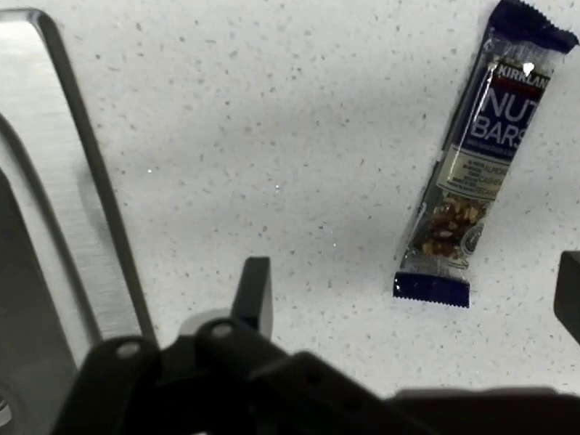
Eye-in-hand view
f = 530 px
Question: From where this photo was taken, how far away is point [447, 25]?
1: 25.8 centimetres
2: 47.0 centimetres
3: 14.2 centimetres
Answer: 1: 25.8 centimetres

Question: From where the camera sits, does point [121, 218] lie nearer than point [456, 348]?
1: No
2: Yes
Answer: 2: Yes

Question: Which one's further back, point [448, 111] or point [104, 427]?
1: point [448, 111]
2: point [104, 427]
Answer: 1: point [448, 111]

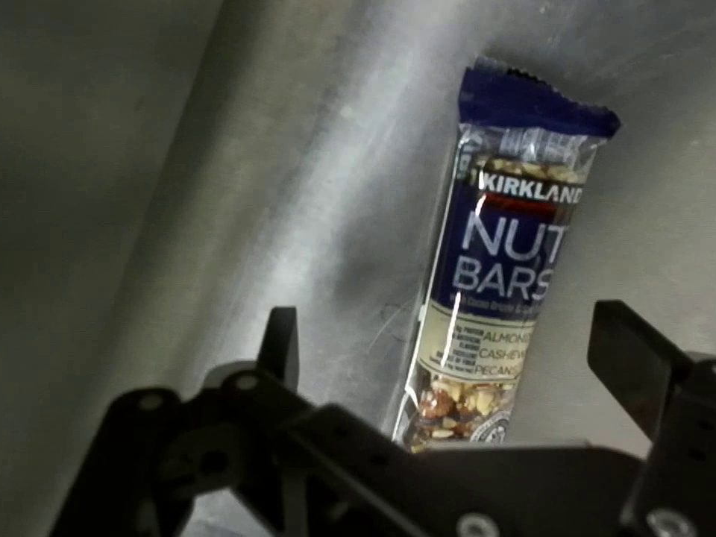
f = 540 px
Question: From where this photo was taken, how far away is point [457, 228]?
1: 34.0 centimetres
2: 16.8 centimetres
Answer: 2: 16.8 centimetres

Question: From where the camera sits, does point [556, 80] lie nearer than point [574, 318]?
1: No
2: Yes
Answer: 2: Yes

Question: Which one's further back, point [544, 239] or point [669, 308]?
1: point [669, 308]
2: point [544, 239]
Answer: 1: point [669, 308]

